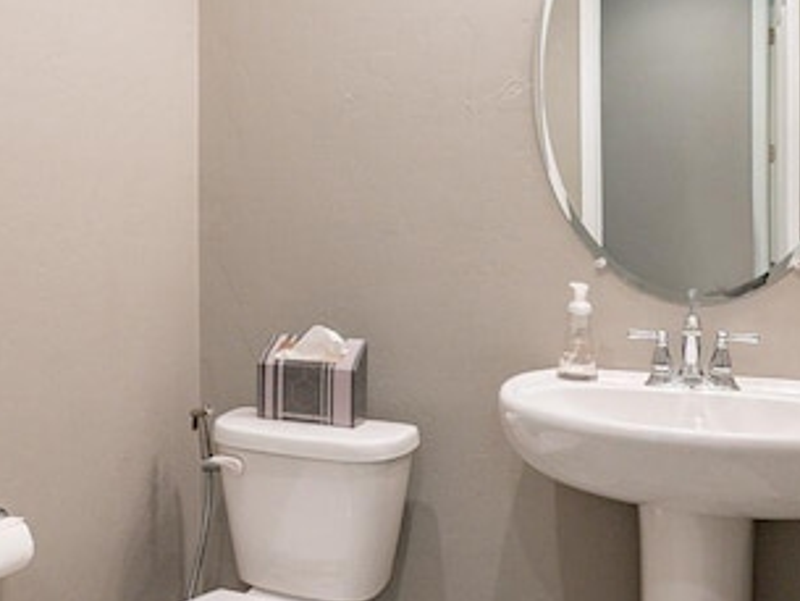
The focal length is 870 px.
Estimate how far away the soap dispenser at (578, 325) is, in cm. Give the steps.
Edge pixels: (586, 283), (576, 380)
Physical span ≈ 19.5 cm
Apparent span = √((586 - 576)² + (380 - 283)²) = 98 px
Distance = focal length · physical span / apparent span = 870 · 19.5 / 98 = 173.1 cm
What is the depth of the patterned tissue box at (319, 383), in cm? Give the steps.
Edge pixels: (257, 376), (366, 376)
Physical span ≈ 23.5 cm
Apparent span = 366 - 257 = 109 px
Distance = focal length · physical span / apparent span = 870 · 23.5 / 109 = 187.6 cm
